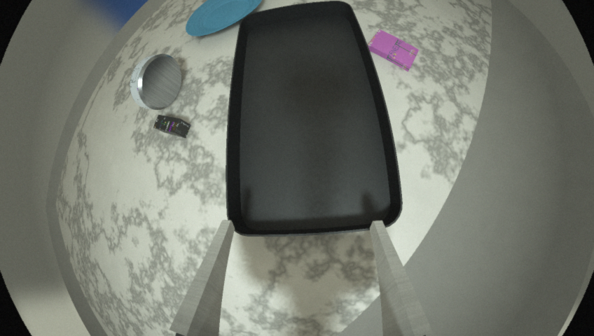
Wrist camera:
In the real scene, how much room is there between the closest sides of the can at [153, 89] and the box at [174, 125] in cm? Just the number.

0.8

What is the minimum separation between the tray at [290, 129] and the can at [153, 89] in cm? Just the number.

10.2

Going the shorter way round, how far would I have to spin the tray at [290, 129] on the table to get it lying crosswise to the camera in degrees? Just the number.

86

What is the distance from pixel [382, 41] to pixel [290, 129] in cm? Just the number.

18.0

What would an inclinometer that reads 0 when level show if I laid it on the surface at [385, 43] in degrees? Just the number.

0

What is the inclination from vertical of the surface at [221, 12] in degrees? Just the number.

90

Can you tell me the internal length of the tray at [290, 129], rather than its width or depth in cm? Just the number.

30.5

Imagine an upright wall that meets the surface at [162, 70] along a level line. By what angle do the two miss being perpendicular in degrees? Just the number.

90

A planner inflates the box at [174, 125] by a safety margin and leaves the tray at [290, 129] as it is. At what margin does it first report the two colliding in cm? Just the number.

7.8

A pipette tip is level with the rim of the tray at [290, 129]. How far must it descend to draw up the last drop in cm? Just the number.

3.1

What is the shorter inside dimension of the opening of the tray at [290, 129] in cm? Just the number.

16.2

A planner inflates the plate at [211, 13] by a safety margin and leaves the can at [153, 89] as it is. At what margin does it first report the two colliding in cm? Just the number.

7.0

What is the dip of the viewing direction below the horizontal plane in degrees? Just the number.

77

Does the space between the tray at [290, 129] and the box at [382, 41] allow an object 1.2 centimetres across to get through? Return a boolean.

false

